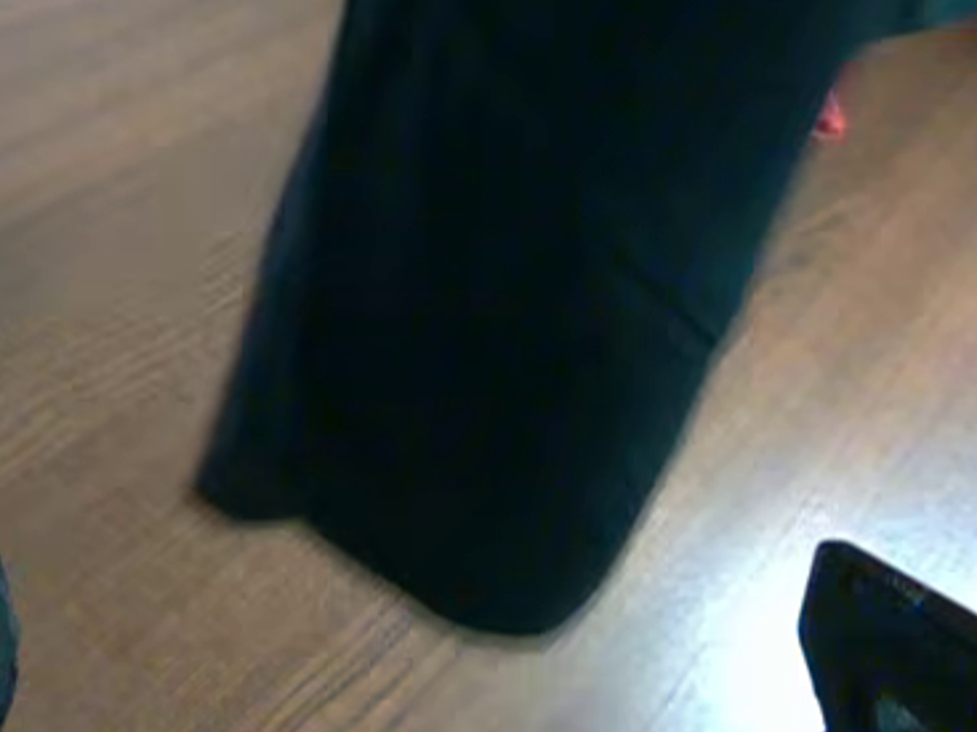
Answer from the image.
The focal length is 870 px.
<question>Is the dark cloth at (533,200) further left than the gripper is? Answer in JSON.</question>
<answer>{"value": false}</answer>
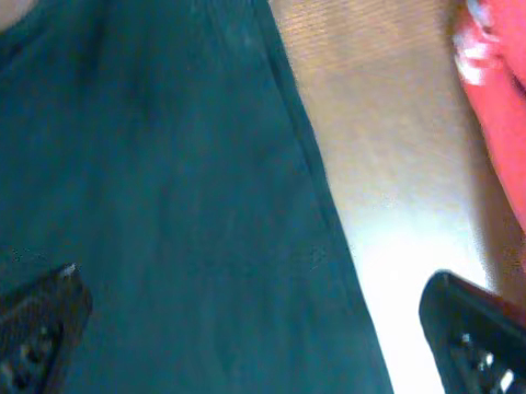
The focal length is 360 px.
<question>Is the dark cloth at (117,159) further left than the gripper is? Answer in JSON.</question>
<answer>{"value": true}</answer>
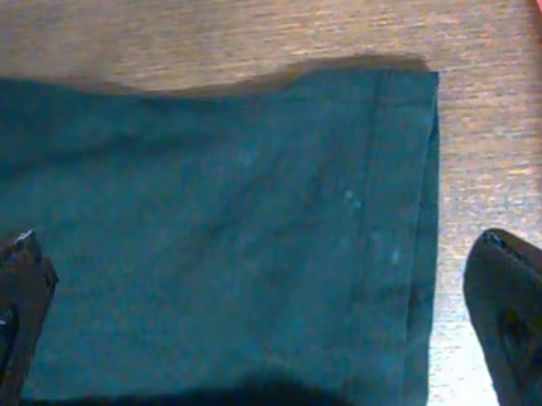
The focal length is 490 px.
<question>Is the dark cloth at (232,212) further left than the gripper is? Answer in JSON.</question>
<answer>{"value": true}</answer>
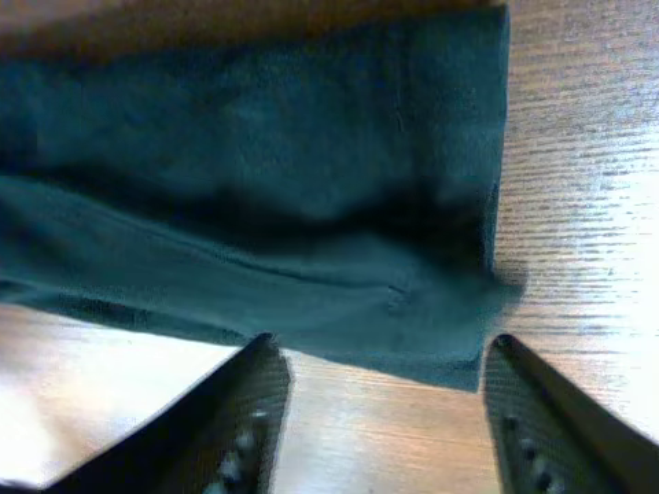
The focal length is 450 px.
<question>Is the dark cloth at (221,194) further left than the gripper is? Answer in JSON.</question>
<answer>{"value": true}</answer>
